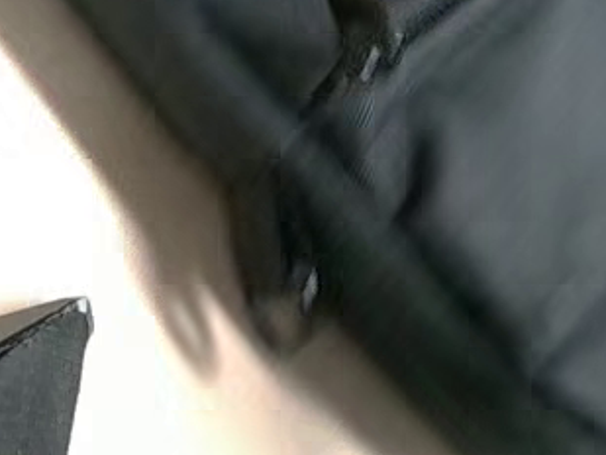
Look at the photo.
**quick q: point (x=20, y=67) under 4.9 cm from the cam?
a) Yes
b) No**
b)

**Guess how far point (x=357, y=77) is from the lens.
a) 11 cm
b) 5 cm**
a)

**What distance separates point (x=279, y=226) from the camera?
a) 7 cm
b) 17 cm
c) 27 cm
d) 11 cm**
d)

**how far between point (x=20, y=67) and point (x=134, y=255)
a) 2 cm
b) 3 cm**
b)

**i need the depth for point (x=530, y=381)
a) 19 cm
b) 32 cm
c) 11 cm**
c)

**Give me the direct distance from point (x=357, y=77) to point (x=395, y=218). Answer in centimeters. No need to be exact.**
2 cm

